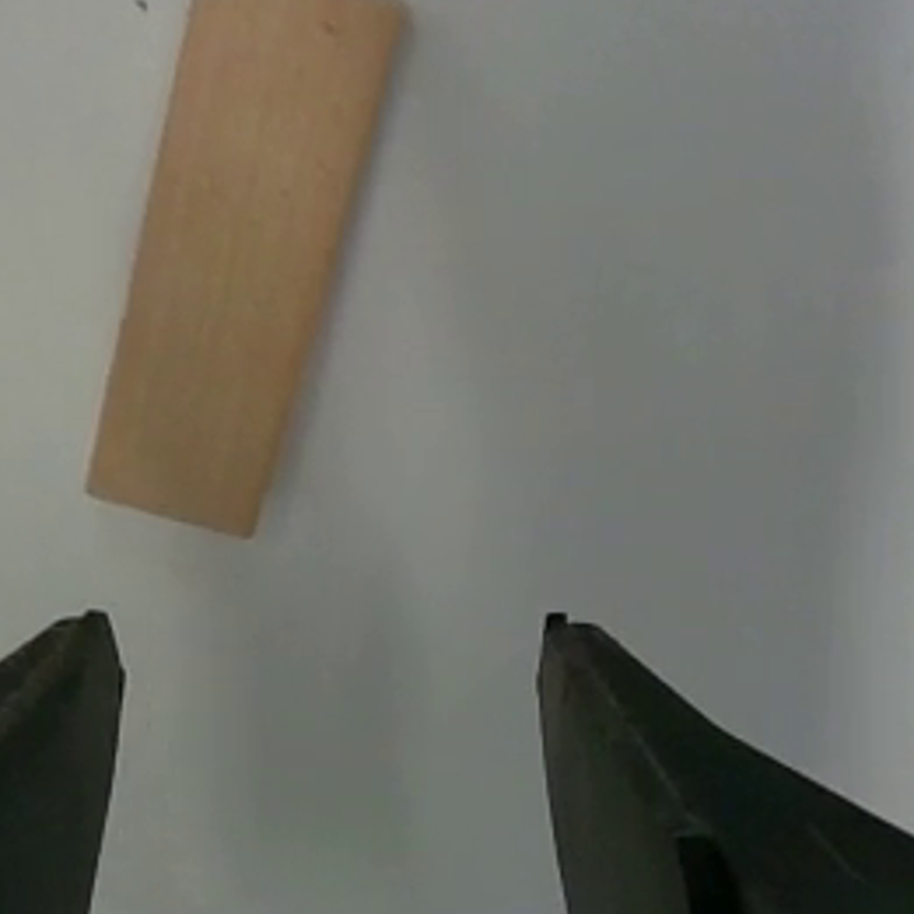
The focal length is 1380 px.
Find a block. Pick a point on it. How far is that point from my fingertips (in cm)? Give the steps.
Where the fingertips would meet: at (322, 659), depth: about 14.9 cm
Block: at (288, 47), depth: about 16.7 cm
Forward = object depth - fingertip depth = 16.7 - 14.9 = 1.8 cm
Right of the fingertips: about -0.5 cm
Down from the fingertips: about -7.2 cm
Distance = sqrt(forward^2 + right^2 + down^2) = sqrt(1.8^2 + (-0.5)^2 + (-7.2)^2) = 7.4 cm
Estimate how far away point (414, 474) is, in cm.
20.5
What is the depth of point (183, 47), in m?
0.168
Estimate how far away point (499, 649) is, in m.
0.217
